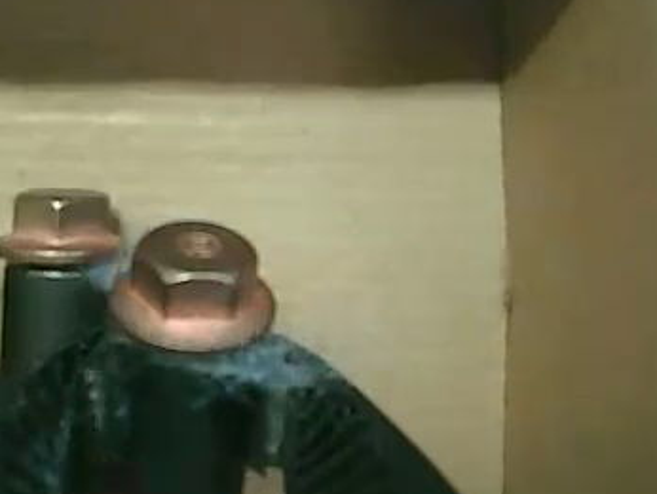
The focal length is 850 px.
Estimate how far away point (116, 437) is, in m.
0.11
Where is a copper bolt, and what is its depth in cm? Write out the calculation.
Position in the image: (61, 225)
Endpoints: (14, 227), (116, 227)
Size in the image = 116 - 14 = 102 px
Actual size ≈ 1.5 cm
Distance from the camera = focal length · actual size / size in the image = 850 · 1.5 / 102 = 12.5 cm
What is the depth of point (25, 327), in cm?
12.8
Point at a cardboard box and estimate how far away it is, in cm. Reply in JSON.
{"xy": [431, 84], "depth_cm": 14.9}
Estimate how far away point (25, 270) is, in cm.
12.8
